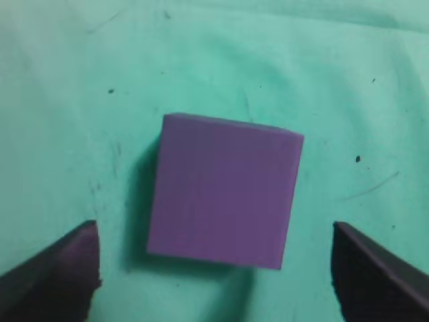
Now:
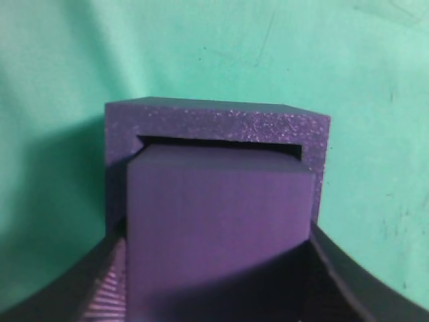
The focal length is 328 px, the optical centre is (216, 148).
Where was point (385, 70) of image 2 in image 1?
[15, 44]
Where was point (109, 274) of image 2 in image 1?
on the gripper
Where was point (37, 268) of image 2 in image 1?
out of view
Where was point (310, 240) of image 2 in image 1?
on the gripper
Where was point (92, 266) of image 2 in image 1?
on the gripper
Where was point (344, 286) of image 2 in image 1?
on the gripper
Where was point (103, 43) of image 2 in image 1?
out of view
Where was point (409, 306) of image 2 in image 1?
on the gripper
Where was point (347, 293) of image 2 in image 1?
on the gripper
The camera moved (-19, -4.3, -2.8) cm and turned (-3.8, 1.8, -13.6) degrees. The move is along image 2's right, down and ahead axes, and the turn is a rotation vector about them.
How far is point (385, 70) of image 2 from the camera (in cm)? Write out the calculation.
In image 1: (15, 44)
Lens distortion: small
Without the rotation = (15, 44) rotated by (3.8, -1.8, 13.6) degrees = (29, -31)
Shift in x = 29 - 385 = -356 px
Pixels from centre = 29 - 216 = -187 px
Depth = (focal length * move right - pixels from centre * move ahead) / shift = (328 * (-19) - (-187) * (-2.8)) / (-356) = (-6232 - 523.6) / (-356) = -6755.6 / (-356) = 19.0 cm
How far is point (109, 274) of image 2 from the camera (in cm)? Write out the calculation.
In image 1: it moves with the camera, so can't triangulate
Estimated depth ≈ 8.5 cm
